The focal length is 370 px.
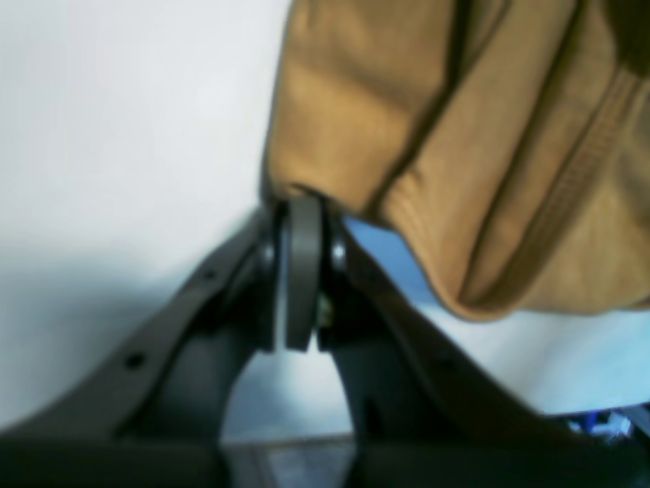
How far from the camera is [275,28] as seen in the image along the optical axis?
84 millimetres

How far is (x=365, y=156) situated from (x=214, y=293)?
0.194 ft

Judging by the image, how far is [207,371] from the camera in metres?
0.076

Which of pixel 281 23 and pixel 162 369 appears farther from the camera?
pixel 281 23

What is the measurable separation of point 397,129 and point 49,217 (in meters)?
0.096

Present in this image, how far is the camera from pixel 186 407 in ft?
0.218

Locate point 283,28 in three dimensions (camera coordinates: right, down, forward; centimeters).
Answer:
(-1.0, -4.9, 8.4)

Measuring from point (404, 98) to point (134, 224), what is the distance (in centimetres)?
8.1

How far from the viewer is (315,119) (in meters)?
0.099

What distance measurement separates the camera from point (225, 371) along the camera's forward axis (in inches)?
3.41

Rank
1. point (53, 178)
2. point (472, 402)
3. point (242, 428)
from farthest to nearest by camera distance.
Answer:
point (242, 428) > point (53, 178) > point (472, 402)

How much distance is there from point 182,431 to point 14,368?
74mm

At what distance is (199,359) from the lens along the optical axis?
71 millimetres

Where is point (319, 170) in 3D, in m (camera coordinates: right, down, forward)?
(-0.002, -0.021, 0.105)

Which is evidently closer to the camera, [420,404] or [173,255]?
[420,404]

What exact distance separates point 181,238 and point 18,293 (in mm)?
45

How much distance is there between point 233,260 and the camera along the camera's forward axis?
0.294 feet

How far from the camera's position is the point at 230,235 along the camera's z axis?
0.104 meters

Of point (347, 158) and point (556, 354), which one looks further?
point (556, 354)

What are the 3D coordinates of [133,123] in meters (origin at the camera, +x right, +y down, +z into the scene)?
(-0.045, -0.028, 0.082)

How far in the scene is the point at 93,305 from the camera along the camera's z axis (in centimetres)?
9.9

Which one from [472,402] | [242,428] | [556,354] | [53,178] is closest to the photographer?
[472,402]

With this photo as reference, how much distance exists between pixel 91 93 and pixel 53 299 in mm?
57
